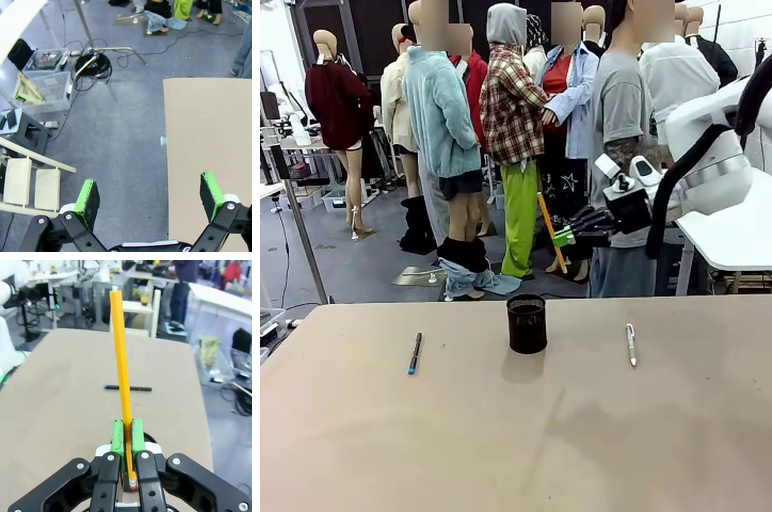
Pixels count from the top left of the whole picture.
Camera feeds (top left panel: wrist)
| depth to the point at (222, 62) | 1.74 m |
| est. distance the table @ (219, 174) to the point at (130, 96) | 1.34 m |
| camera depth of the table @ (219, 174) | 0.46 m |
